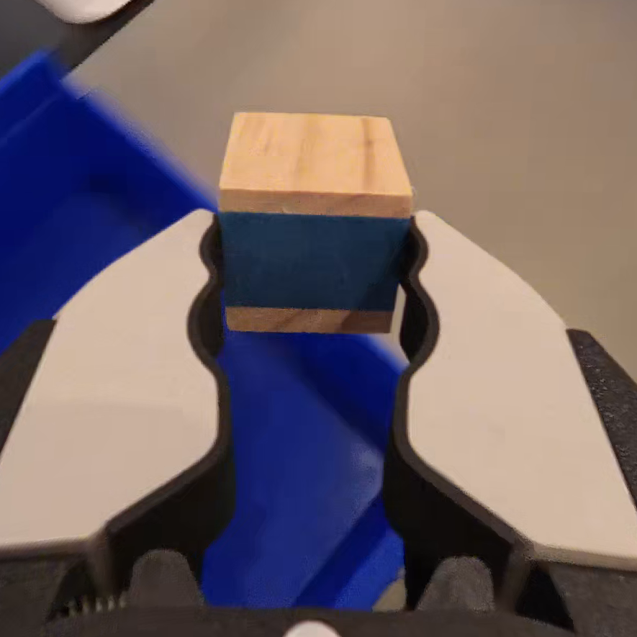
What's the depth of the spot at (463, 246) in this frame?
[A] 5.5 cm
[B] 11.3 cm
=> B
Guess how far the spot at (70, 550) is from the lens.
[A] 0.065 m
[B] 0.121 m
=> A
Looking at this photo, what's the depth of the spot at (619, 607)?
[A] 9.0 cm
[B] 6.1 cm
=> B
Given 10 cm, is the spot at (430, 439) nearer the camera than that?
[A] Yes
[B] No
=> A
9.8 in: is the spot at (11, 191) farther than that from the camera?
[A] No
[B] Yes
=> B
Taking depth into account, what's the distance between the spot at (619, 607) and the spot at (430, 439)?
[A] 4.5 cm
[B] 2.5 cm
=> B
